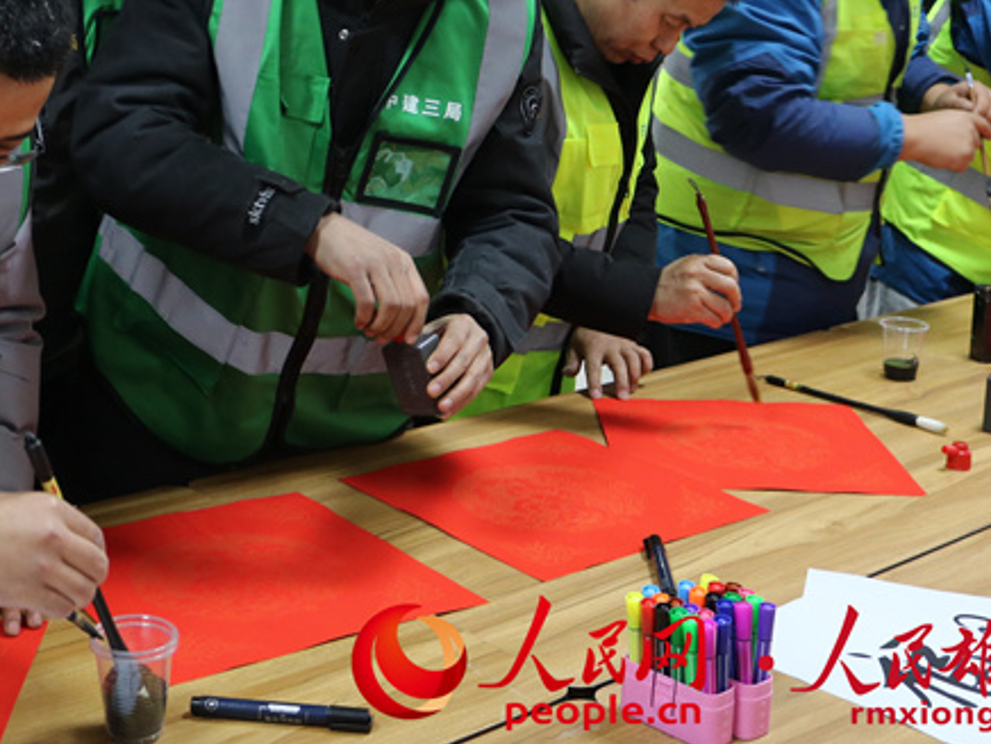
The z-distance from the camera to the black marker located at [282, 713] is 135 centimeters.
From the lens, the calligraphy brush located at [98, 601] is about 141 centimeters away.
Between the surface at [396, 92] and the plastic cup with ink located at [137, 679], the greater distance from the camera belongs to the surface at [396, 92].
The surface at [160, 105] appears at a camera distance of 174 centimeters.
